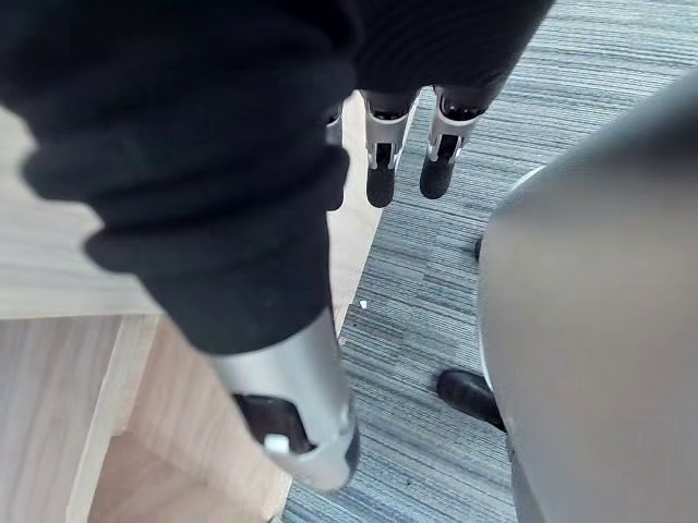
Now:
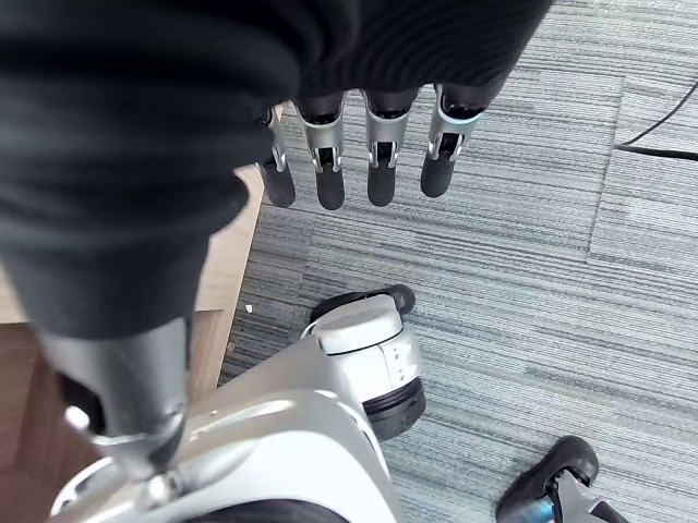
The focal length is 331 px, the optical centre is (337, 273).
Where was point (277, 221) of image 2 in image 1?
[400, 218]
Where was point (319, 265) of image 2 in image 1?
[442, 267]
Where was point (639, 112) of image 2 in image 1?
out of view
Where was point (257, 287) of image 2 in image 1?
[374, 283]
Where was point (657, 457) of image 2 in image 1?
out of view
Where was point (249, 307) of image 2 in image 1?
[363, 303]
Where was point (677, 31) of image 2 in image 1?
out of view
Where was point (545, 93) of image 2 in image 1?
out of view
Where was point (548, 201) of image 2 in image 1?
out of view
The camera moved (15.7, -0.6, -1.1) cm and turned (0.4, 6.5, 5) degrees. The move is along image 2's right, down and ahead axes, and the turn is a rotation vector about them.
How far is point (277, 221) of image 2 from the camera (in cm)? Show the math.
Match in image 1: (400, 218)
Lens distortion: small
With the camera's turn undone = (400, 218) rotated by (-0.4, -6.5, -5) degrees = (357, 218)
Shift in x = 357 - 277 = 80 px
Pixels from centre = 357 - 337 = 20 px
Depth = (focal length × move right - pixels from centre × move ahead) / shift = (331 × 15.7 - 20 × (-1.1)) / 80 = (5196.7 - (-22)) / 80 = 5218.7 / 80 = 65.2 cm
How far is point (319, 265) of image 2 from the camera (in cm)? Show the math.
Match in image 1: (442, 267)
Lens distortion: small
With the camera's turn undone = (442, 267) rotated by (-0.4, -6.5, -5) degrees = (401, 262)
Shift in x = 401 - 319 = 82 px
Pixels from centre = 401 - 337 = 64 px
Depth = (focal length × move right - pixels from centre × move ahead) / shift = (331 × 15.7 - 64 × (-1.1)) / 82 = (5196.7 - (-70.4)) / 82 = 5267.1 / 82 = 64.2 cm
